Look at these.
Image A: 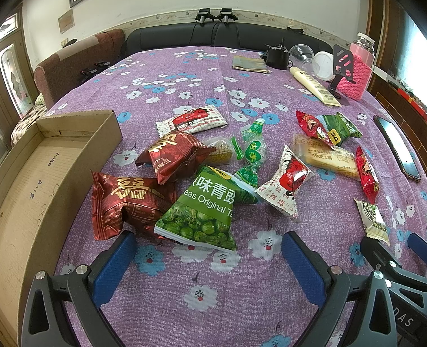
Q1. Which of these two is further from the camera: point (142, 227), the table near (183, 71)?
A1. table near (183, 71)

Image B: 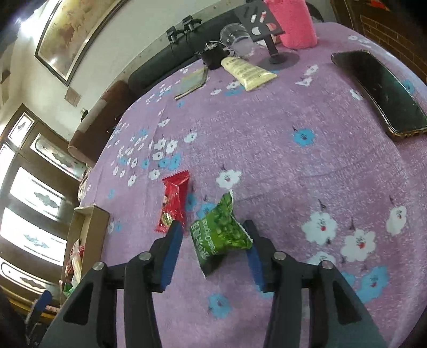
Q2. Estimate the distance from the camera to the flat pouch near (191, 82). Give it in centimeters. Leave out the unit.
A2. 33.2

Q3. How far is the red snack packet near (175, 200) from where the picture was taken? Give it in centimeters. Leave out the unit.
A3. 16.3

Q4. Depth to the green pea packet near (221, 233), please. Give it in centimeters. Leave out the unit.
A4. 9.4

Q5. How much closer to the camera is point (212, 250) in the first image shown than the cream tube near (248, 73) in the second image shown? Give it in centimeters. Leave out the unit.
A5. 10.2

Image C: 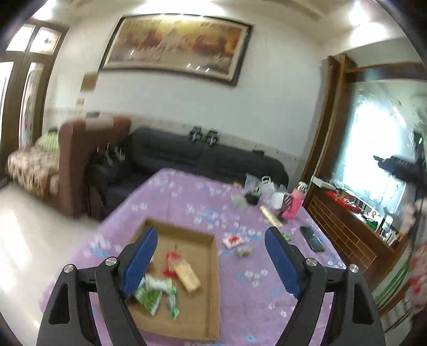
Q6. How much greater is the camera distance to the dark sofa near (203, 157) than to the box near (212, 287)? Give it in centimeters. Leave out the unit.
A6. 134.9

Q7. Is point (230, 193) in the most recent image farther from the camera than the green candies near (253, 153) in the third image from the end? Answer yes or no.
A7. Yes

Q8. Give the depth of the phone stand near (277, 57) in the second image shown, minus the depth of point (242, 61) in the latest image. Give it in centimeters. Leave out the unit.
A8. -128.0

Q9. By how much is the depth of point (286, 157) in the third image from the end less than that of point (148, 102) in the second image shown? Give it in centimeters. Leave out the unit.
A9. 34.3

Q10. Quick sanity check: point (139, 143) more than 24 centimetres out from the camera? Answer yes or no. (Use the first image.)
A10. No

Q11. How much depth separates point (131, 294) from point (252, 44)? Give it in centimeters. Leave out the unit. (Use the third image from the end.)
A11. 91.6

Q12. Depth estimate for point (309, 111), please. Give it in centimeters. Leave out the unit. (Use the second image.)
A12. 13.5

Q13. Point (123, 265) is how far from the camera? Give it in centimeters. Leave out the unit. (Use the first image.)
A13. 8.1

